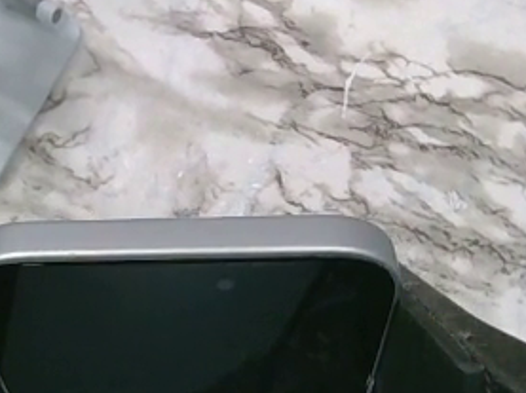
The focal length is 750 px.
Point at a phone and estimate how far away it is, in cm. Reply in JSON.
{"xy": [188, 361], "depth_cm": 13.3}
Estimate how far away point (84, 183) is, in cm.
40.8
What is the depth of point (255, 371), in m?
0.137
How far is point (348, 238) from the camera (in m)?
0.113
